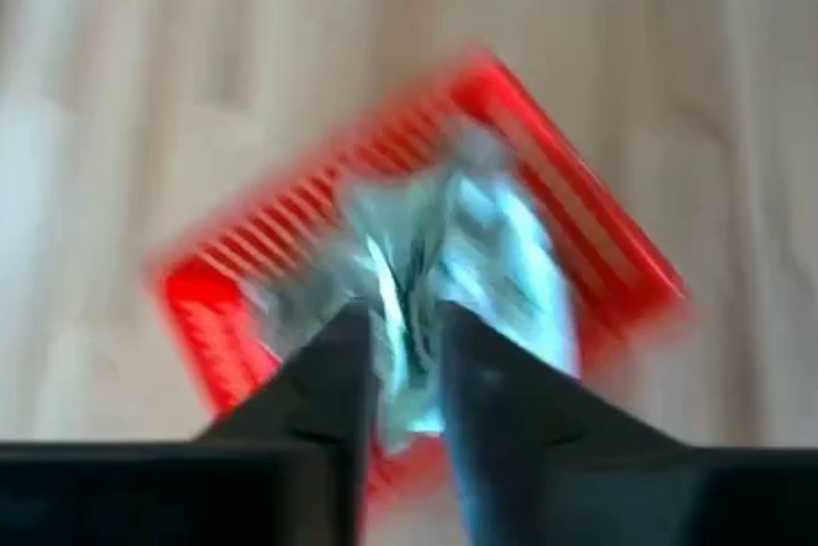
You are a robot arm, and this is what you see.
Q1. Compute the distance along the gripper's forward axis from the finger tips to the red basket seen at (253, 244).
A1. 12.1 centimetres.

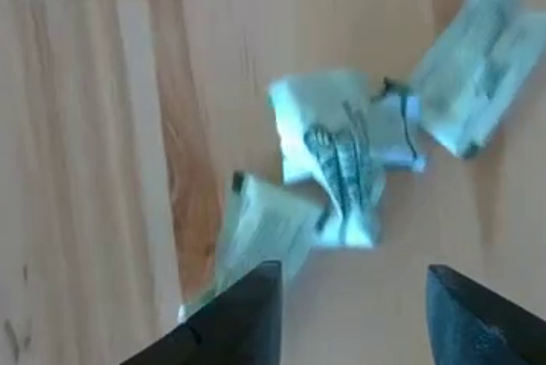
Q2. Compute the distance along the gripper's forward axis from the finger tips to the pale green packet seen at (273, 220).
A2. 4.7 centimetres.

